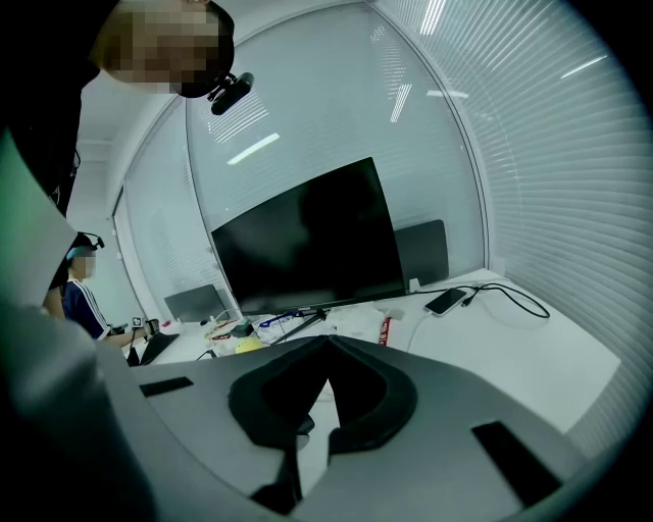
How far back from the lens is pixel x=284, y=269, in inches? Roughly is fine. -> Pixel x=284, y=269 has a depth from the camera of 18 inches.
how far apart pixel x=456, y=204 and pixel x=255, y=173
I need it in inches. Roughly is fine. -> The distance separating pixel x=456, y=204 and pixel x=255, y=173 is roughly 32 inches.
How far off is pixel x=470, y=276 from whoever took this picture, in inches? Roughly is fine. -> In this image, the depth of pixel x=470, y=276 is roughly 19 inches.
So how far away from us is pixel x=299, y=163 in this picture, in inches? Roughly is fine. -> The estimated depth of pixel x=299, y=163 from the camera is 21 inches.
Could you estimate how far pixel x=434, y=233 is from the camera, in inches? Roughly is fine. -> From the viewpoint of this photo, pixel x=434, y=233 is 19 inches away.
